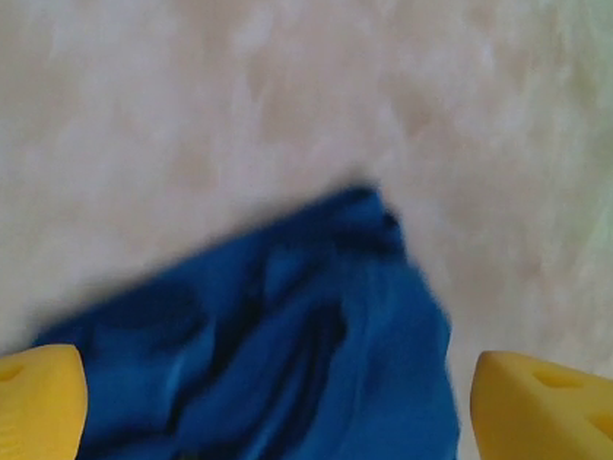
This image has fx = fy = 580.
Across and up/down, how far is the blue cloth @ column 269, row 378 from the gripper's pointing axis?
0.3 cm to the left; 10.3 cm down.
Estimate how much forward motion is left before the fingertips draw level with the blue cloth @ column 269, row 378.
Approx. 9.9 cm.
